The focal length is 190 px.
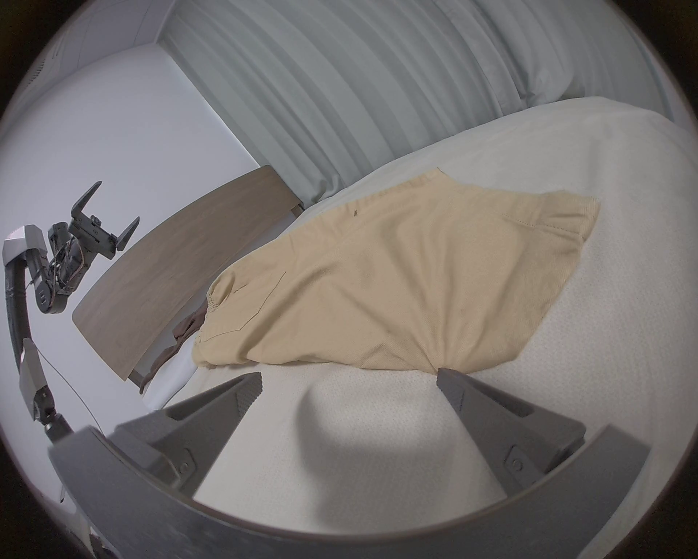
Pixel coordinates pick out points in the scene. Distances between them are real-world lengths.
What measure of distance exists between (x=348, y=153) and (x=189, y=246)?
1041 millimetres

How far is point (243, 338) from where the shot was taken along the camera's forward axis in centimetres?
17.1

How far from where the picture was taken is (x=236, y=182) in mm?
1021

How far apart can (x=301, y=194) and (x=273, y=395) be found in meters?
1.36

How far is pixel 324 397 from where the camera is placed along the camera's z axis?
98mm

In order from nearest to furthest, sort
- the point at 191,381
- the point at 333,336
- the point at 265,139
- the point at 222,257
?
the point at 333,336
the point at 191,381
the point at 222,257
the point at 265,139

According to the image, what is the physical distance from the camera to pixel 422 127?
764 millimetres

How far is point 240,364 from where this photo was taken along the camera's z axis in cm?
18.3

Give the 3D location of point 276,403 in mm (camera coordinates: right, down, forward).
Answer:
(-49, 84, 111)

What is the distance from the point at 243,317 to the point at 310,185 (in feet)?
4.02

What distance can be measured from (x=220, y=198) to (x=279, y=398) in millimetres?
1227

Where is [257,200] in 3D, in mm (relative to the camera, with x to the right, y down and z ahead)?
(-594, -519, 1110)

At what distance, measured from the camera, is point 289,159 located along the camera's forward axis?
3.660ft

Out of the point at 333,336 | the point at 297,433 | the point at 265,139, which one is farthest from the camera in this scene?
the point at 265,139

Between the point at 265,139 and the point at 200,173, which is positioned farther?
the point at 265,139

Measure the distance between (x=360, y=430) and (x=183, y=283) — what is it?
3.409ft

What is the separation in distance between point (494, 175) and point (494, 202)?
3.85 inches

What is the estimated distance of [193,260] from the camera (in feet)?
2.59

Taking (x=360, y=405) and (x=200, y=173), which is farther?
(x=200, y=173)

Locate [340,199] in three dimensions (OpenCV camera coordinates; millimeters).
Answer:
(-30, -335, 753)

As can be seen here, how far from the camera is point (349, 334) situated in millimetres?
114

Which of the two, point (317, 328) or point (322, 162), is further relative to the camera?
point (322, 162)

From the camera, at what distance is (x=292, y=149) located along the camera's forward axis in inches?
42.06
